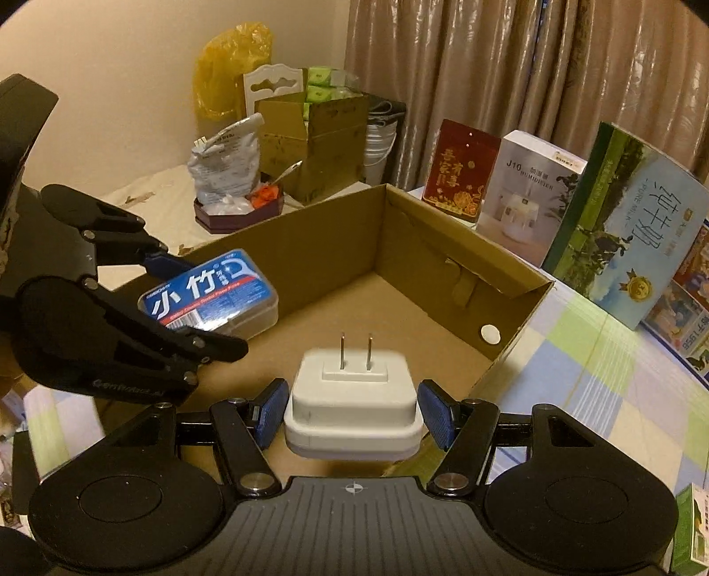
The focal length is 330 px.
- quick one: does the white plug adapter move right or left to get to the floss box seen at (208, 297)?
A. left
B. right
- A. left
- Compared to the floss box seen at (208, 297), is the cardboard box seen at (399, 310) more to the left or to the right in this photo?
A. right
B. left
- A. right
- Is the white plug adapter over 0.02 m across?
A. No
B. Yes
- B. Yes
